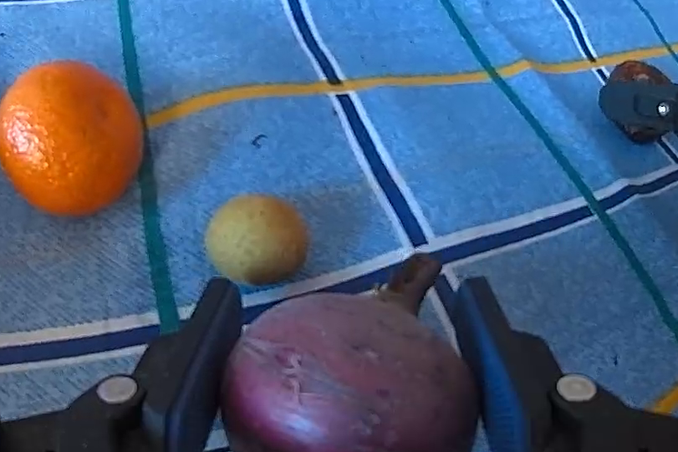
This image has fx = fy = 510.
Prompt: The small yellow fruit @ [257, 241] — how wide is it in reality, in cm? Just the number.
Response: 2.7

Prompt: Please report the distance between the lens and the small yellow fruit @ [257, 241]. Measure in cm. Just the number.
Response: 13.0

